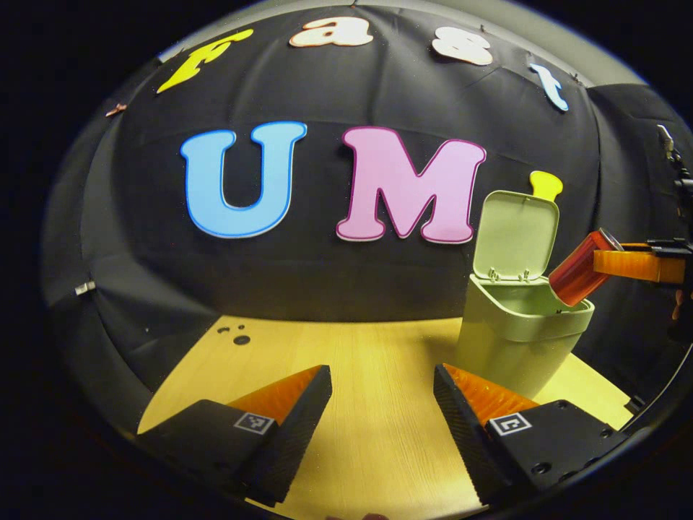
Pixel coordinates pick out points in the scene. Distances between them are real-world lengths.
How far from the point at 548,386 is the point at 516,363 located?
0.29 meters

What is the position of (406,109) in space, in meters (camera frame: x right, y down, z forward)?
(0.124, -0.403, 0.419)

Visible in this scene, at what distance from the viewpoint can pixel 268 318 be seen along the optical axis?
668mm

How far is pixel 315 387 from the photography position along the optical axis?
114mm

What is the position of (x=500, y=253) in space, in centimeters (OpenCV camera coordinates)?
(30.1, -1.6, 38.1)

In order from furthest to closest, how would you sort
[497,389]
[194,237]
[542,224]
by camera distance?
[194,237]
[542,224]
[497,389]

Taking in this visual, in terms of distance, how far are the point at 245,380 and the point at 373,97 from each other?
0.80 meters

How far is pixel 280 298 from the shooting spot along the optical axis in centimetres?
62.2

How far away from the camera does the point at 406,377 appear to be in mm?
454

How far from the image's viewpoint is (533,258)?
368 millimetres

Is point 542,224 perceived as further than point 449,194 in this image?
No

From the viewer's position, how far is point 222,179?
46.2cm

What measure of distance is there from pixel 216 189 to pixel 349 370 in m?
0.58

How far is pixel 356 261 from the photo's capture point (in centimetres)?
56.6

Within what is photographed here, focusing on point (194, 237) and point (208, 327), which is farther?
point (208, 327)

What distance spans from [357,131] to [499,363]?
1.899 ft

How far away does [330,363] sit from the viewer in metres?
0.51

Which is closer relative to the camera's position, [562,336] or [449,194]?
[562,336]

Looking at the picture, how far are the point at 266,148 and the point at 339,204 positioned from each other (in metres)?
0.23

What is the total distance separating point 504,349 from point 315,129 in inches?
23.48

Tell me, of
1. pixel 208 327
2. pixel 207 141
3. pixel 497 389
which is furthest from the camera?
pixel 208 327

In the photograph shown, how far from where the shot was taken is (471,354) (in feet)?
1.15

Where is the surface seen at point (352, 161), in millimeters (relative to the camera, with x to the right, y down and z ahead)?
(7, -246, 468)
